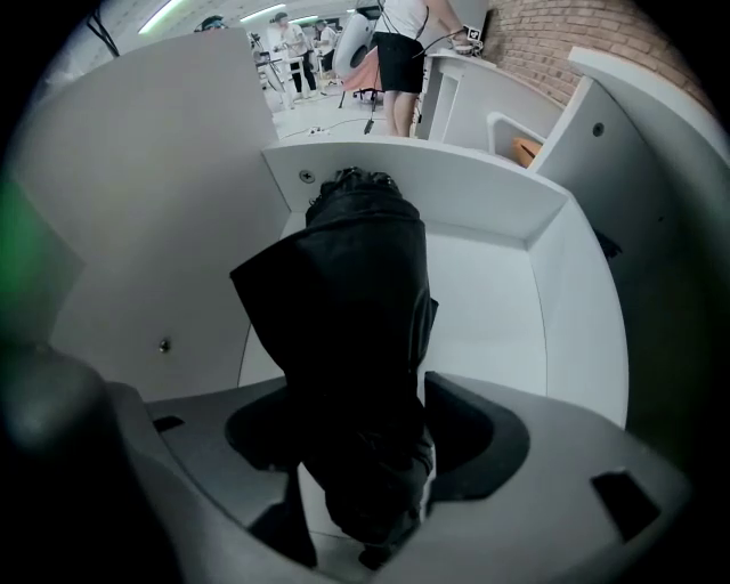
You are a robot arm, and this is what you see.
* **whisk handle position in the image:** Not found
